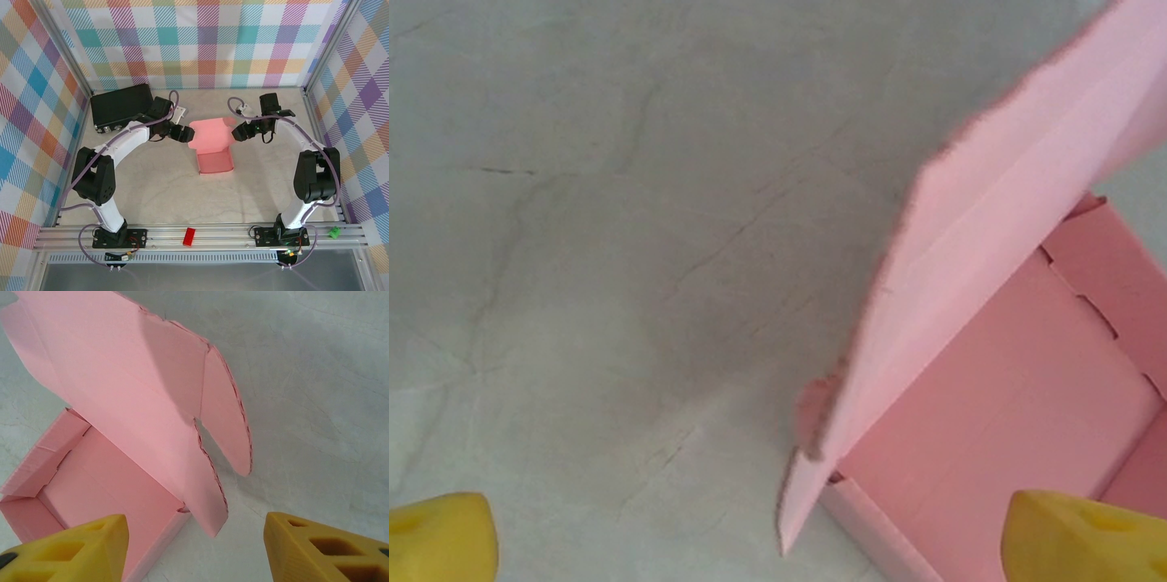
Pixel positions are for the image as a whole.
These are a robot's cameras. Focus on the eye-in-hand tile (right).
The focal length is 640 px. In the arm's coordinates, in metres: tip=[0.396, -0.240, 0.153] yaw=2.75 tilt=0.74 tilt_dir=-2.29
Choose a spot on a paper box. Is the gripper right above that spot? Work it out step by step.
Paper box: pixel (1011, 432)
Spot straight below the gripper: (640, 482)
Gap right in the image ≈ 0.149 m
Gap up in the image ≈ 0.015 m
Image right, in the arm's axes = (cos(yaw), sin(yaw)) = (cos(2.75), sin(2.75)) = (-0.924, 0.382)
Image up, in the arm's axes = (-sin(yaw), cos(yaw)) = (-0.382, -0.924)
Move = gap right * image right + gap up * image up = 0.149 * (-0.924, 0.382) + 0.015 * (-0.382, -0.924) = (-0.143, 0.043) m
Goal = tip + move = (0.396, -0.240) + (-0.143, 0.043) = (0.253, -0.197) m
Distance to move = sqrt((-0.143)^2 + 0.043^2) = 0.149 m
Lined up (within 0.02 m)? 0.149 >= 0.02, so no
